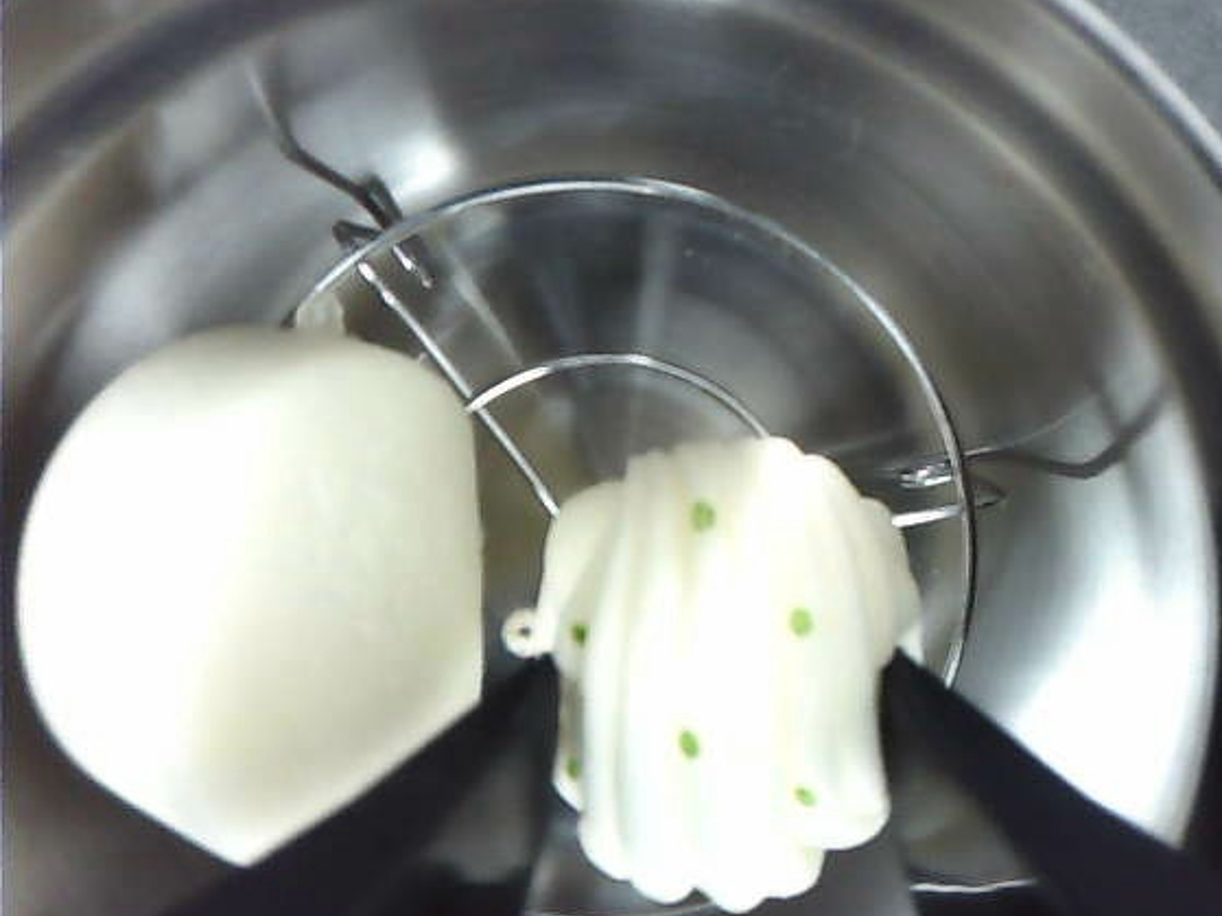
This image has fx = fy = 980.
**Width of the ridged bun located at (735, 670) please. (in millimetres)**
Roughly 46 mm.

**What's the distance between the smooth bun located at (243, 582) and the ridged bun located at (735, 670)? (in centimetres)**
Roughly 5.4 cm.

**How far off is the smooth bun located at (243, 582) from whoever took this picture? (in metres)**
Roughly 0.107 m.

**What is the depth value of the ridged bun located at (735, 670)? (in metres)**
Roughly 0.109 m.

